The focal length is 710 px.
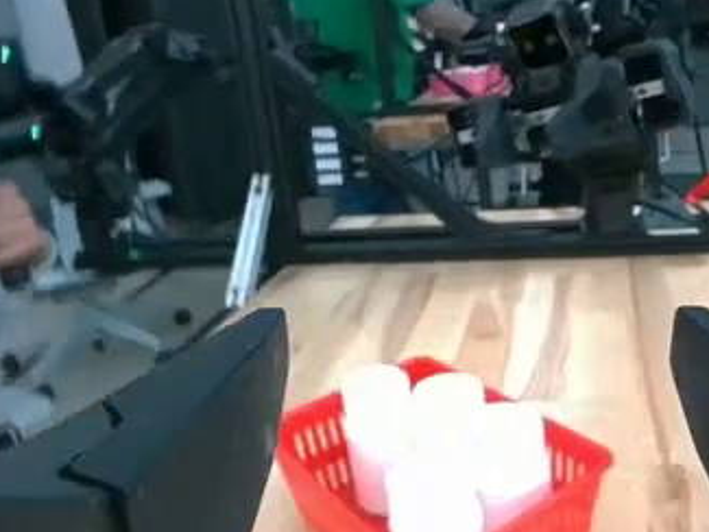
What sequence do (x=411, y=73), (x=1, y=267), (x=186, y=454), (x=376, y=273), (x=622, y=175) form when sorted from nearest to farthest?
(x=186, y=454) < (x=622, y=175) < (x=376, y=273) < (x=1, y=267) < (x=411, y=73)

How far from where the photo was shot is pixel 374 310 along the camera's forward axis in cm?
66.5

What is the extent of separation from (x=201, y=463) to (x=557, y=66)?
507mm

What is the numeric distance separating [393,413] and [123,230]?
24.61 inches

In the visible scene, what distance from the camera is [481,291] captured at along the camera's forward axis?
0.668m

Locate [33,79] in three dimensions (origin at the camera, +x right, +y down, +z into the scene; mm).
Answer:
(-345, -203, 797)

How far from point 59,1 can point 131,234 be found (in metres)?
3.819

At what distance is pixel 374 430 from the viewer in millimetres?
366

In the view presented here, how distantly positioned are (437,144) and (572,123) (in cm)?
128.0

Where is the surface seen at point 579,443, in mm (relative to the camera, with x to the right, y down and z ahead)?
(105, 82, 326)

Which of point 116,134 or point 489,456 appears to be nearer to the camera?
point 489,456

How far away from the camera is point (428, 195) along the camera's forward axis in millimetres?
760

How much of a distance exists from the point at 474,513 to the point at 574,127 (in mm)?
278

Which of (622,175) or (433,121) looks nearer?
(622,175)

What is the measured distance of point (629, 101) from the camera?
18.91 inches

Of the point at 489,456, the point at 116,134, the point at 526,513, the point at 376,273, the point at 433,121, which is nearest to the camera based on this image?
the point at 526,513

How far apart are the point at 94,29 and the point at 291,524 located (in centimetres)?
407.3

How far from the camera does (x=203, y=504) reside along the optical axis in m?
0.079

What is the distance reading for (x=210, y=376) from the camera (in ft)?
0.277

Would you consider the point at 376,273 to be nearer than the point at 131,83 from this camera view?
Yes

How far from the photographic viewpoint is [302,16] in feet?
6.630

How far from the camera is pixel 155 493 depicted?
0.226 feet

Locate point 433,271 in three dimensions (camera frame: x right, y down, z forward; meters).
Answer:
(0.083, 0.005, 0.738)
